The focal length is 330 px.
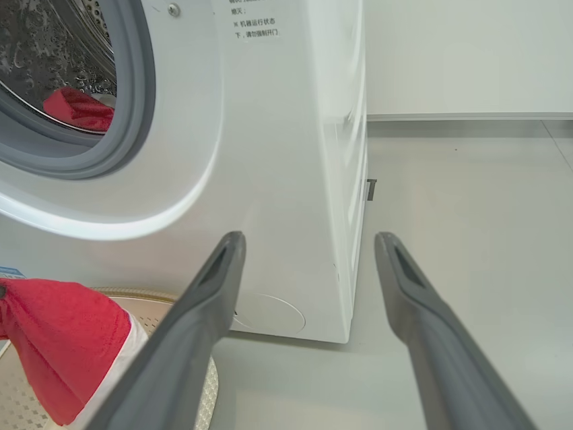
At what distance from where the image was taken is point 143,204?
377 mm

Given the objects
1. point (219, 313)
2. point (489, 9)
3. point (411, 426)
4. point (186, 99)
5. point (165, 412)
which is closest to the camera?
point (165, 412)

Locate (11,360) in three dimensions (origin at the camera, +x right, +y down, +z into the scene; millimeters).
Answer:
(-355, 187, 418)

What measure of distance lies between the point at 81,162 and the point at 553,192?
0.830 m

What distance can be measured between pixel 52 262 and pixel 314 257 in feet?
1.252

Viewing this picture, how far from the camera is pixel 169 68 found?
27.2cm

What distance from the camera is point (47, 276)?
506 millimetres

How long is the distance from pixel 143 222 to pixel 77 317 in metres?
0.124

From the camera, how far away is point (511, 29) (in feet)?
2.200

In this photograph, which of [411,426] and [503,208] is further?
[503,208]

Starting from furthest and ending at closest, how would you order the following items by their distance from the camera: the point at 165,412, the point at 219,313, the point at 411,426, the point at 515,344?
the point at 515,344 → the point at 411,426 → the point at 219,313 → the point at 165,412

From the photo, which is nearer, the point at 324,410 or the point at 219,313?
the point at 219,313

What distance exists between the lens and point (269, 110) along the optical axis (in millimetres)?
256

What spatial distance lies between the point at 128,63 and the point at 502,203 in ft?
2.312

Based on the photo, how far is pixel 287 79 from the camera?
23.8 centimetres

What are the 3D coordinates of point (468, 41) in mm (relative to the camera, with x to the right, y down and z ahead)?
(384, -366, 704)

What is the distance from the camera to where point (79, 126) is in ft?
1.374

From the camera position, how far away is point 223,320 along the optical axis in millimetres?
90

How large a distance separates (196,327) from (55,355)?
300 mm

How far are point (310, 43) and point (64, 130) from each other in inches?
13.59

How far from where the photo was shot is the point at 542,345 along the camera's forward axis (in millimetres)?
436

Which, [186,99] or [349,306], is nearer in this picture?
[186,99]

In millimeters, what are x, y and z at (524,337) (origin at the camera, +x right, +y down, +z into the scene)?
(339, 174, 449)
